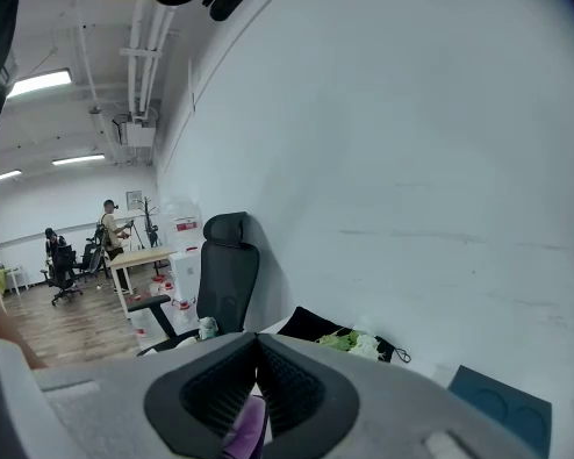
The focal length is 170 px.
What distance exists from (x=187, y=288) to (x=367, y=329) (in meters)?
1.389

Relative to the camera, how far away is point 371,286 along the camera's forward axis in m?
0.448

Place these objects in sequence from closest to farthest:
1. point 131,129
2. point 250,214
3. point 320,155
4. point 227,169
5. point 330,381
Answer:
1. point 330,381
2. point 320,155
3. point 250,214
4. point 227,169
5. point 131,129

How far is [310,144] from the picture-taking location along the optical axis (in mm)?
581

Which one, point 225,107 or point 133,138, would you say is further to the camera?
point 133,138

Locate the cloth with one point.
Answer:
(244,432)

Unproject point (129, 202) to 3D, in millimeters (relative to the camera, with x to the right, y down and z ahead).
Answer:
(-3814, -792, 3323)

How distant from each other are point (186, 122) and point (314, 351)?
7.421ft

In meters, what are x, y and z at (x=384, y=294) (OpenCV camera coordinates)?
(0.257, 0.161, 0.420)

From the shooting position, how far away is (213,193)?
1.215 meters

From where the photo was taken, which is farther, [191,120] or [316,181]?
[191,120]

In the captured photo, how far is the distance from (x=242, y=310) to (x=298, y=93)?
0.930m

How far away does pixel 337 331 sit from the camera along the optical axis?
0.495 metres

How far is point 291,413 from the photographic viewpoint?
0.060 meters

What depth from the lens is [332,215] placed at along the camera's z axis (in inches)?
21.04

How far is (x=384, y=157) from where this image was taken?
0.417 m

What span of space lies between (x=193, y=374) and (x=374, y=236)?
47.8 cm

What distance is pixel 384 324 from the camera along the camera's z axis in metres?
0.409
